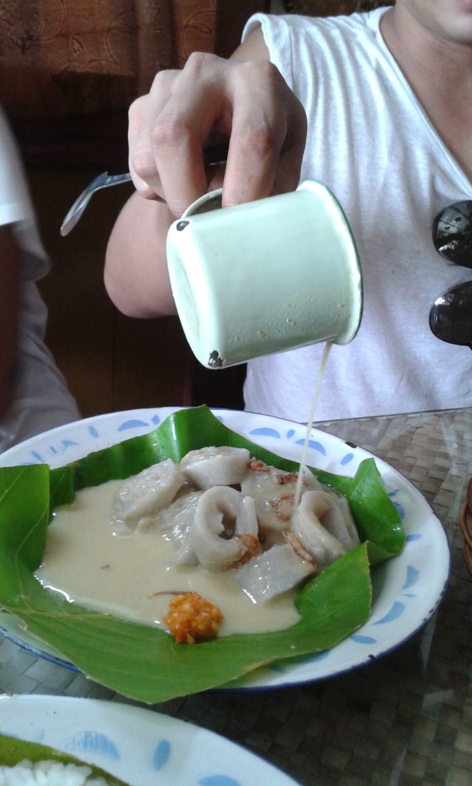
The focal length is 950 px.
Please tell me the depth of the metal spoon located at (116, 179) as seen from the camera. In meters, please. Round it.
~0.47 m
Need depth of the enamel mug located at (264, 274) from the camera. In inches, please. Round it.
~14 in
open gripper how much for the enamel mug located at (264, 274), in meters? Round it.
~0.07 m
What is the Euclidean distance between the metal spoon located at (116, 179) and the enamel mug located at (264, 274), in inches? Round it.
~6 in
